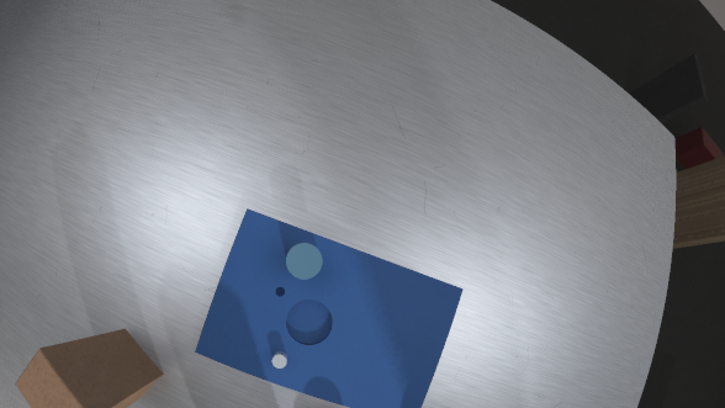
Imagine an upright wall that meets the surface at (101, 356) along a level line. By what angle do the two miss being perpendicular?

around 90°

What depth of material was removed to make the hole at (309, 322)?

around 0.3 inches

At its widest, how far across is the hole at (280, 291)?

around 0.3 inches

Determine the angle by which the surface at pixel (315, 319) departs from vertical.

around 90°

